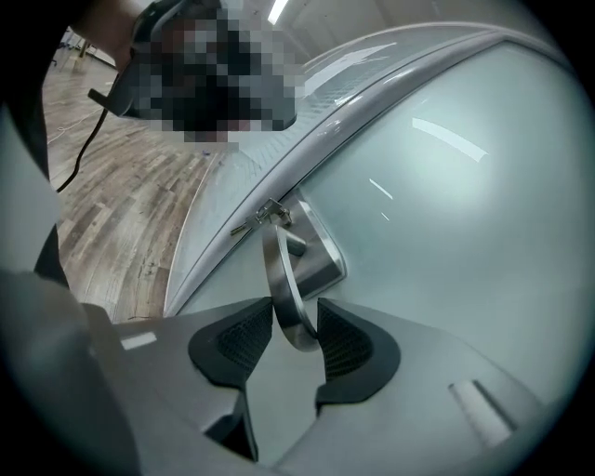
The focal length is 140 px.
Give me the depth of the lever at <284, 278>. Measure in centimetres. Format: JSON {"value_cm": 9.7}
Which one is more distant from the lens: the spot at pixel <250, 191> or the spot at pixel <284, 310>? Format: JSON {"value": "spot at pixel <250, 191>"}
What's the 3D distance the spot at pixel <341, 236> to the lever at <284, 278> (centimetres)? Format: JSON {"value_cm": 8.9}
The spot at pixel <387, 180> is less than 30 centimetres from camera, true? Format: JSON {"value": true}
